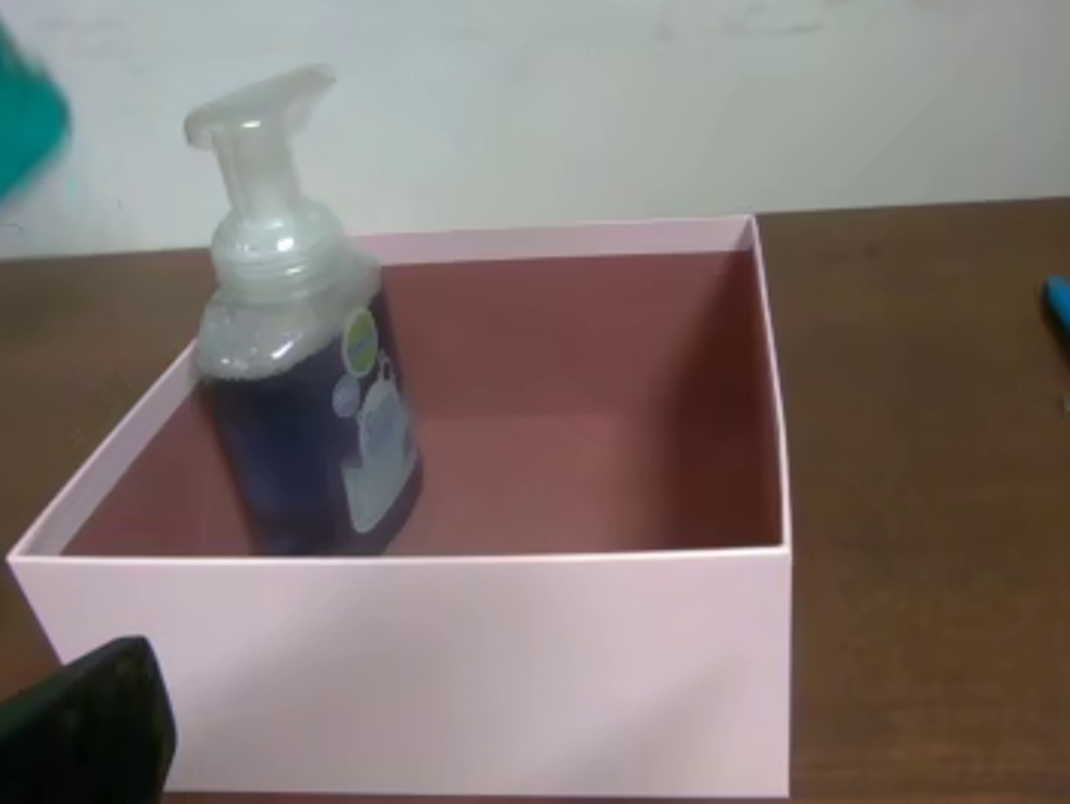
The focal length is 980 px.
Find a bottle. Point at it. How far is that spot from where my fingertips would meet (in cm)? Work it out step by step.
Where the fingertips would meet: at (635, 692), depth ≈ 9.5 cm
Bottle: at (294, 355), depth ≈ 31.5 cm
Ahead = object depth − fingertip depth = 31.5 − 9.5 = 22.0 cm
Right of the fingertips ≈ -11.0 cm
Down from the fingertips ≈ -2.7 cm
Straight-line distance = √(ahead² + right² + down²) = √(22.0² + (-11.0)² + (-2.7)²) = 24.7 cm
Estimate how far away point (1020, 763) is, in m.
0.273
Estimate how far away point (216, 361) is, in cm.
31.3
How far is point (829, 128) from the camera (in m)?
0.598
